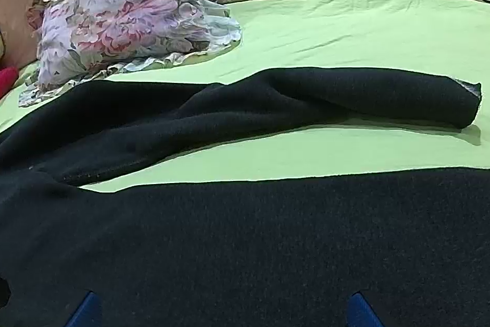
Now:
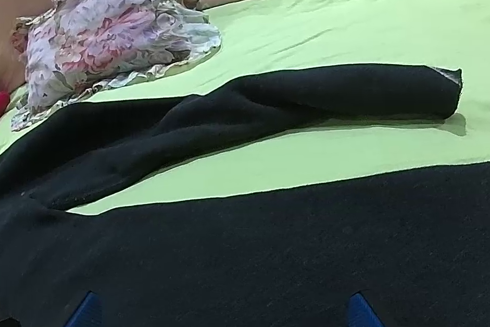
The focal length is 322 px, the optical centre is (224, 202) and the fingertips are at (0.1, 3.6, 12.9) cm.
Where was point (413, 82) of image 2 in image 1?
[435, 91]
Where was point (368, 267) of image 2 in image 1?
[396, 255]
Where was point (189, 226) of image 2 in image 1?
[215, 208]
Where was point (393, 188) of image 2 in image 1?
[420, 184]
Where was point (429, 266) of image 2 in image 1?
[452, 258]
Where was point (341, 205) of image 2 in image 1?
[371, 196]
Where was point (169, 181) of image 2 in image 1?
[193, 163]
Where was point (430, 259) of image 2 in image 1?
[453, 251]
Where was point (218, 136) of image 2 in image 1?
[245, 123]
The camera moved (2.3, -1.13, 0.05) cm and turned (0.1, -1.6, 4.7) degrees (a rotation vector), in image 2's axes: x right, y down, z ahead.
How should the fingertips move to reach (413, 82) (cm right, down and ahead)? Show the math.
Same point in image 1: (435, 91)
Lens distortion: too large to triangulate
Estimated depth ≈ 19.0 cm
Right of the camera ≈ 13.6 cm
Down from the camera ≈ -8.6 cm
Offset = (right, down, depth) − fingertips = (13.6, -8.6, 19.0) − (0.1, 3.6, 12.9) = (13.5, -12.2, 6.1) cm
Would closing now pinch that exact spot? no
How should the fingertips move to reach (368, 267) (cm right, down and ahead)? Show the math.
Same point in image 1: (396, 255)
Lens distortion: too large to triangulate
Estimated depth ≈ 13.3 cm
Right of the camera ≈ 6.5 cm
Down from the camera ≈ 2.9 cm
Offset = (right, down, depth) − fingertips = (6.5, 2.9, 13.3) − (0.1, 3.6, 12.9) = (6.4, -0.7, 0.4) cm
Would closing now pinch that exact spot? no
